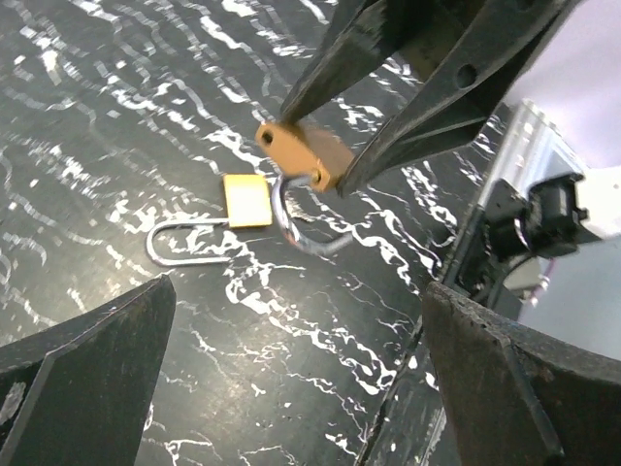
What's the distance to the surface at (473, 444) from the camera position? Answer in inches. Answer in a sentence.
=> The range from the camera to the surface at (473, 444) is 4.1 inches.
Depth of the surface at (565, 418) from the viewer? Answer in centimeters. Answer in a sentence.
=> Looking through the camera, the surface at (565, 418) is about 7.1 centimeters away.
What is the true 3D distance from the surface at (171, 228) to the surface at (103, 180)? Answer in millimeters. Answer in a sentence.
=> In the real scene, the surface at (171, 228) and the surface at (103, 180) are separated by 78 millimeters, point to point.
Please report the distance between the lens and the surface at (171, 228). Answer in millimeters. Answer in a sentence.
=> In this image, the depth of the surface at (171, 228) is roughly 411 millimeters.
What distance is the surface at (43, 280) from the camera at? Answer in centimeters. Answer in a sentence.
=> The surface at (43, 280) is at a depth of 35.2 centimeters.
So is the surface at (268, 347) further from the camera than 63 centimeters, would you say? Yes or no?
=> No.
